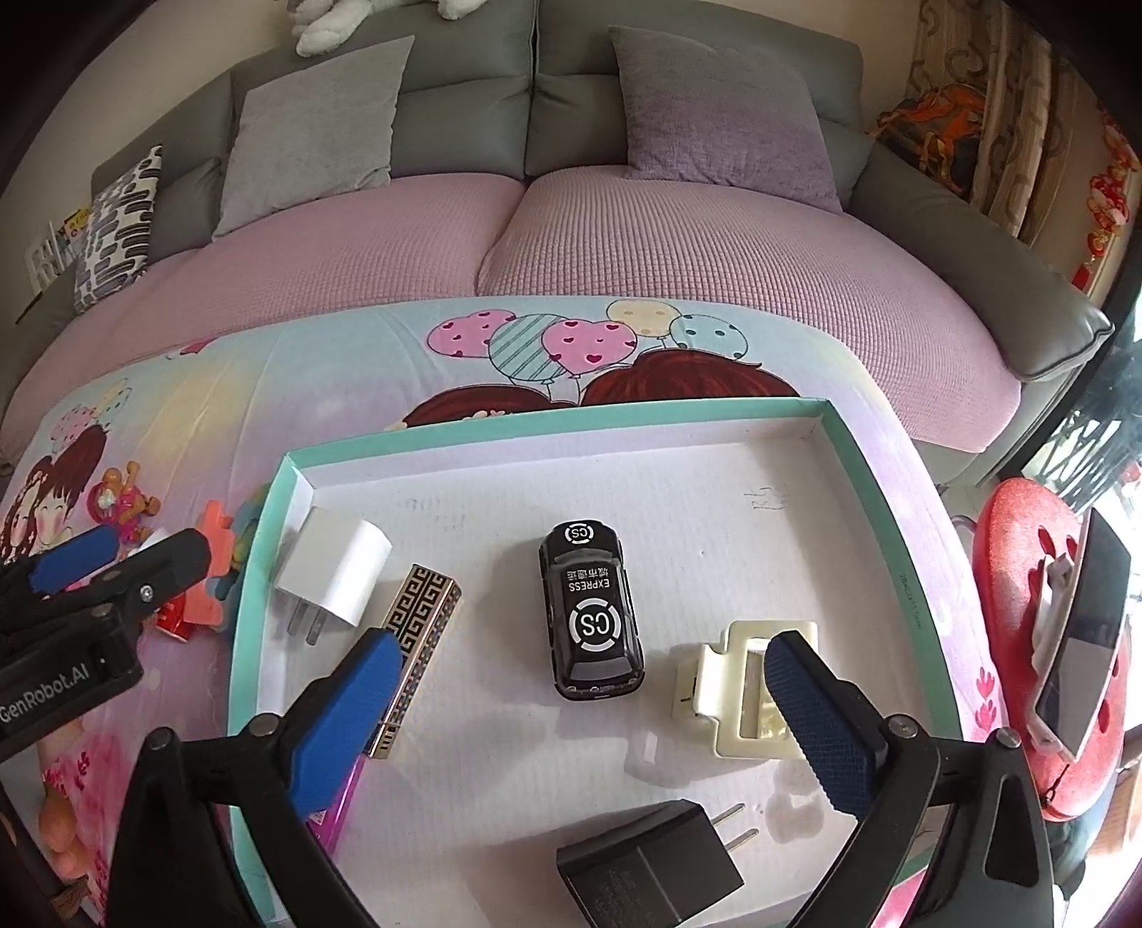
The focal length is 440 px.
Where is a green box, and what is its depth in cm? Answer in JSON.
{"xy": [250, 607], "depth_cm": 14.9}
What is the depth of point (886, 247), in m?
0.499
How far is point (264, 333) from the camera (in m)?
0.302
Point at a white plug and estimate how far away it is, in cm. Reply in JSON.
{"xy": [336, 572], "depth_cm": 15.6}
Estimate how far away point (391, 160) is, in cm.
57.9
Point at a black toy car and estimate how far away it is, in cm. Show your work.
Position in the image: (591, 619)
Opposite edges: (547, 615), (632, 603)
Apparent size = sqrt((632 - 547)**2 + (615 - 603)**2) = 86 px
Actual size ~ 3.0 cm
Distance from the camera = focal length * actual size / apparent size = 440 * 3.0 / 86 = 15.3 cm
